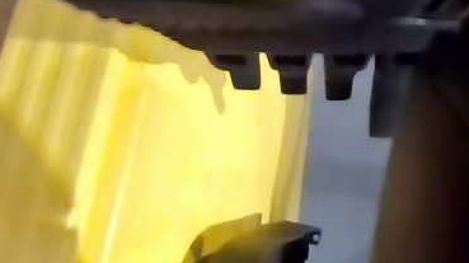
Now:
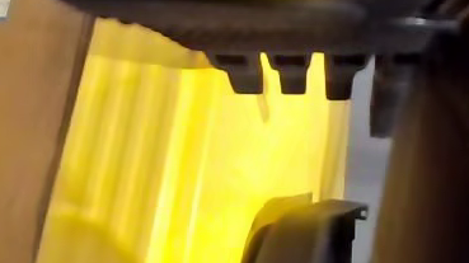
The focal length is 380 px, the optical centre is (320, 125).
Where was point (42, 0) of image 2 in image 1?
out of view
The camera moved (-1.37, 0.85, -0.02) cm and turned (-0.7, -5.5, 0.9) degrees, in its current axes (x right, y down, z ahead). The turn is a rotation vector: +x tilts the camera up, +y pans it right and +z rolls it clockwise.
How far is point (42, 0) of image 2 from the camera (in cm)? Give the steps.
In image 1: out of view, so can't triangulate
Depth by eye ~ 40.4 cm
